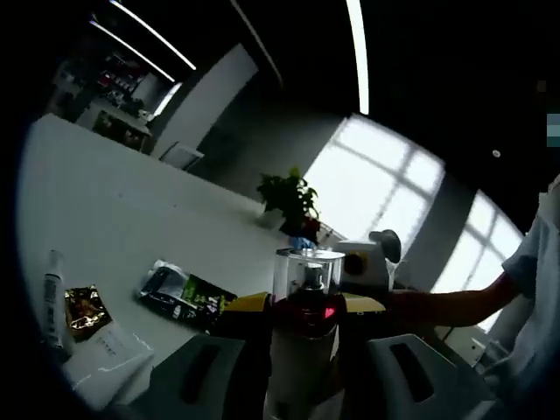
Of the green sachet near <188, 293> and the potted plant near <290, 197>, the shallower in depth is the green sachet.
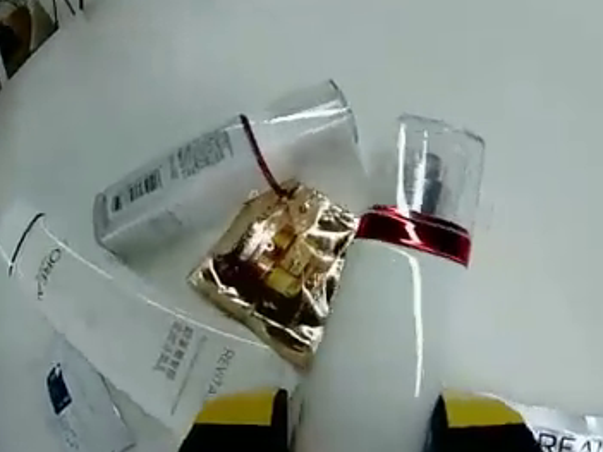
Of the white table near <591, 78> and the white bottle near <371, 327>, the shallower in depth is the white bottle.
